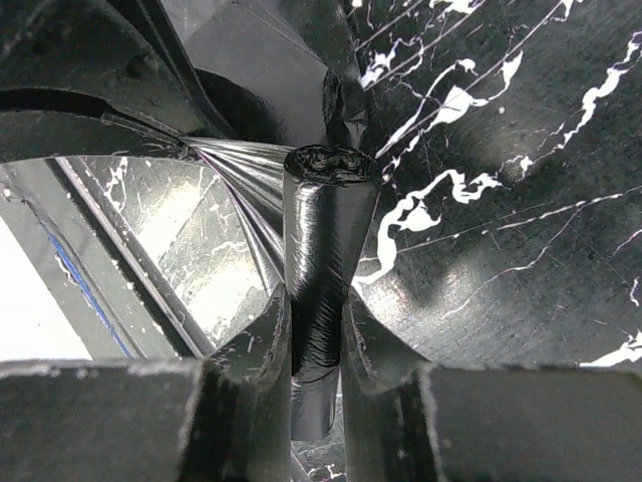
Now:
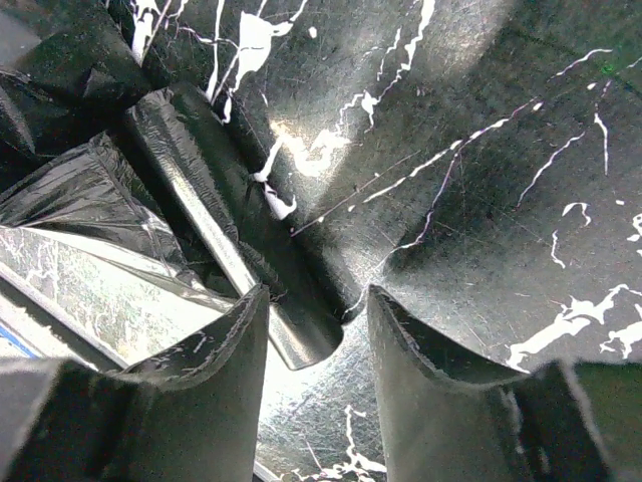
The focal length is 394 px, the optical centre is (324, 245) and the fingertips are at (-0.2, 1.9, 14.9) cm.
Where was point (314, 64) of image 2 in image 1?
[494, 129]
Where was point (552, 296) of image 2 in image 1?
[623, 327]
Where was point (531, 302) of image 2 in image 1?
[605, 329]
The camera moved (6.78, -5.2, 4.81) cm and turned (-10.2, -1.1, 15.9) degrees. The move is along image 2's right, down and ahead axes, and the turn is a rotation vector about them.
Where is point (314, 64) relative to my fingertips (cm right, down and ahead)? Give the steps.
Match in image 1: (494, 129)
Lens distortion: small
Corrected for the turn = (494, 129) rotated by (10.2, 1.1, -15.9) degrees = (466, -2)
Shift in x = 466 − 314 = 152 px
Pixels from centre = 466 − 324 = 142 px
Depth = (focal length × move right − pixels from centre × move ahead) ÷ shift = (394 × 6.78 − 142 × 4.81) ÷ 152 = (2671.32 − 683.02) ÷ 152 = 1988.3 ÷ 152 = 13.1 cm
Right of the camera = (x − centre x) × depth ÷ focal length = (314 − 324) × 13.1 ÷ 394 = -0.3 cm
Down from the camera = (y − centre y) × depth ÷ focal length = (64 − 245) × 13.1 ÷ 394 = -6.0 cm
Offset = (right, down, depth) − fingertips = (-0.3, -6.0, 13.1) − (-0.2, 1.9, 14.9) = (-0.1, -7.9, -1.8) cm
Would closing now pinch that exact spot? no
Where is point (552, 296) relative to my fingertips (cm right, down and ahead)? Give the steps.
Match in image 1: (623, 327)
Lens distortion: small
Corrected for the turn = (623, 327) rotated by (10.2, 1.1, -15.9) degrees = (636, 171)
Shift in y = 171 − 296 = -125 px
Pixels from centre = 171 − 245 = -74 px
Depth = (focal length × move down − pixels from centre × move ahead) ÷ shift = (394 × (-5.2) − (-74) × 4.81) ÷ (-125) = (-2048.8 − (-355.94)) ÷ (-125) = -1692.86 ÷ (-125) = 13.5 cm
Right of the camera = (x − centre x) × depth ÷ focal length = (552 − 324) × 13.5 ÷ 394 = 7.8 cm
Down from the camera = (y − centre y) × depth ÷ focal length = (296 − 245) × 13.5 ÷ 394 = 1.7 cm
Offset = (right, down, depth) − fingertips = (7.8, 1.7, 13.5) − (-0.2, 1.9, 14.9) = (8.0, -0.2, -1.4) cm
Would closing now pinch that exact spot? no
